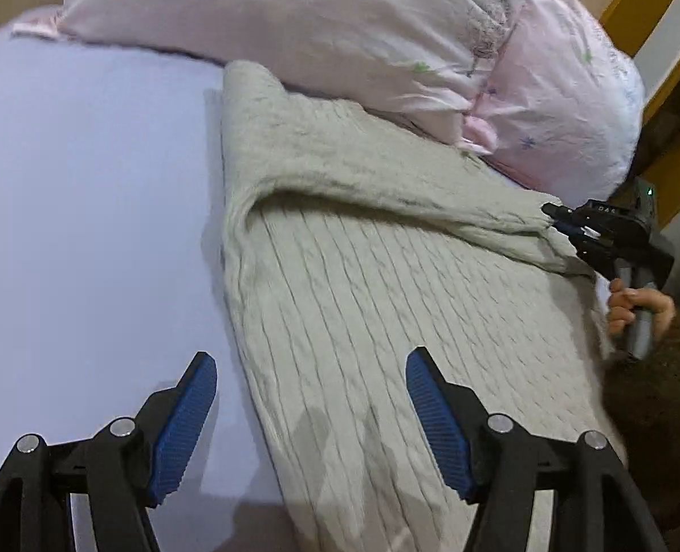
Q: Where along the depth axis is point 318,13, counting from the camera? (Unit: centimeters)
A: 27.6 centimeters.
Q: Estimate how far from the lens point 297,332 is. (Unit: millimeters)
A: It's 163 millimeters away.
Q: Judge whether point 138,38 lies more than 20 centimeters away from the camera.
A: Yes.
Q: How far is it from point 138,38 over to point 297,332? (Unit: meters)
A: Just about 0.340 meters.
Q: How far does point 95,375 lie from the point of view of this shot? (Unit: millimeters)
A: Maybe 109 millimeters.
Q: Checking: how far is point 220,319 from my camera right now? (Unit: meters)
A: It's about 0.152 meters away.
